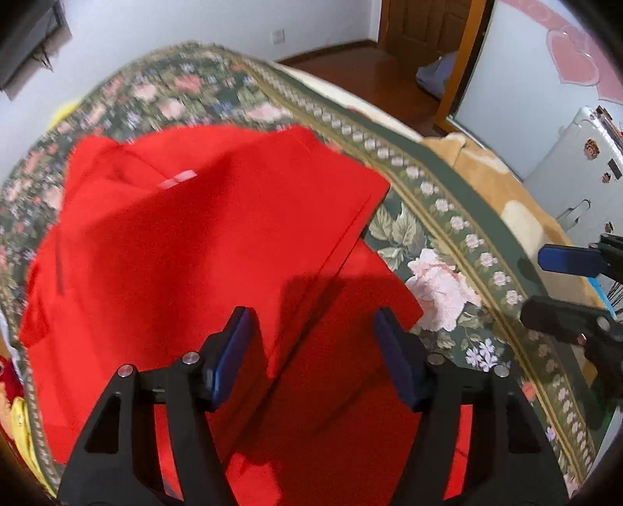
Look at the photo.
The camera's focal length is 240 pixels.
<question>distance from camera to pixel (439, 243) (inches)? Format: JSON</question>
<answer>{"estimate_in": 6.3}</answer>
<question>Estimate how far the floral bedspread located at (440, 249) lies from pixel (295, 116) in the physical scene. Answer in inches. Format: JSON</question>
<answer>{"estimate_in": 8.6}</answer>
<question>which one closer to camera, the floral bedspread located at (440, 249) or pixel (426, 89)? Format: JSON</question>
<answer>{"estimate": "floral bedspread located at (440, 249)"}</answer>
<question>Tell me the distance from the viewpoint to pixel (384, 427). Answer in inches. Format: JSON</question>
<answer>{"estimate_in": 3.8}</answer>
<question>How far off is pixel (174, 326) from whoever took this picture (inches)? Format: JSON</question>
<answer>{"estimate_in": 4.2}</answer>
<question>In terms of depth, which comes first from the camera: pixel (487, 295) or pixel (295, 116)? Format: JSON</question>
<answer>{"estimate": "pixel (487, 295)"}</answer>
